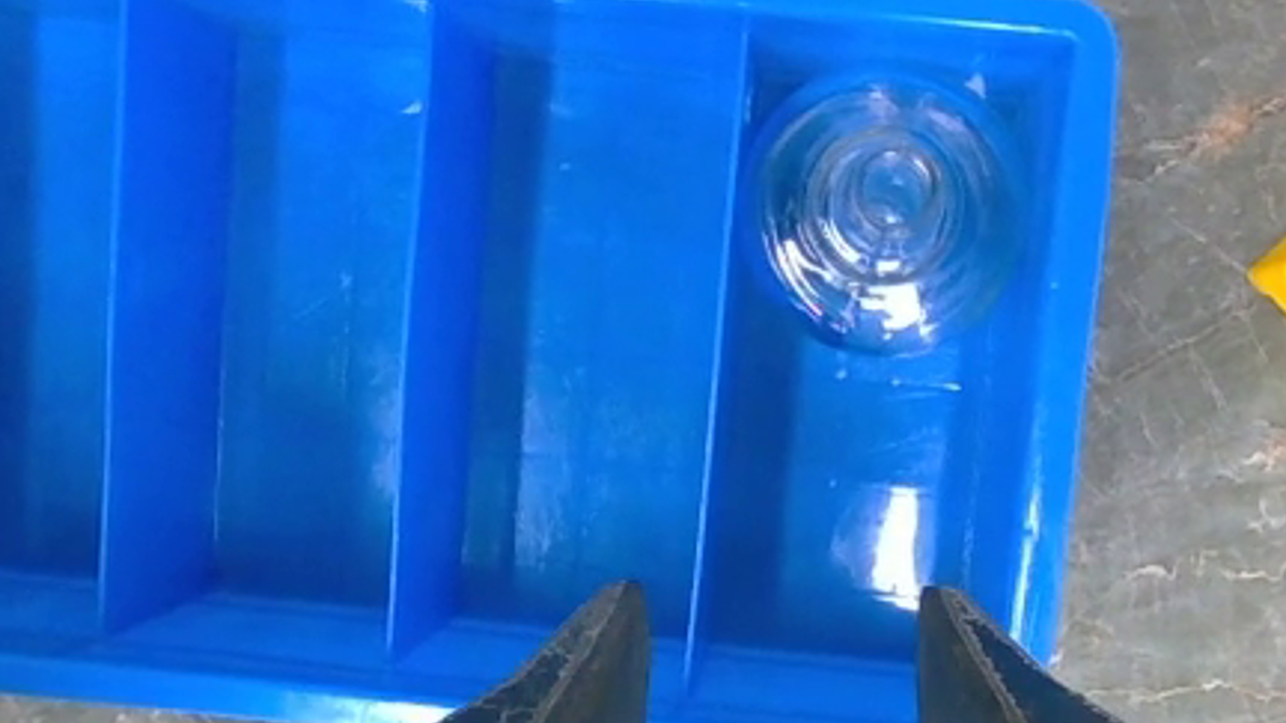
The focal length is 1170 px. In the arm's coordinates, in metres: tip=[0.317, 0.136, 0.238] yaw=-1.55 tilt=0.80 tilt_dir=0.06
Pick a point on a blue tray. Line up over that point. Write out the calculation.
Blue tray: at (314, 319)
Going straight down, the gripper lands at: (814, 467)
Gap right in the image ≈ -0.159 m
Gap up in the image ≈ 0.047 m
Image right, in the arm's axes = (cos(yaw), sin(yaw)) = (cos(-1.55), sin(-1.55)) = (0.021, -1.000)
Image up, in the arm's axes = (-sin(yaw), cos(yaw)) = (1.000, 0.021)
Move = gap right × image right + gap up × image up = -0.159 × (0.021, -1.000) + 0.047 × (1.000, 0.021) = (0.044, 0.160) m
Target = tip + move = (0.317, 0.136) + (0.044, 0.160) = (0.361, 0.296) m
Length of the move = √(0.044² + 0.160²) = 0.166 m
Lined up already (within 0.02 m)? 0.166 ≥ 0.02, so no
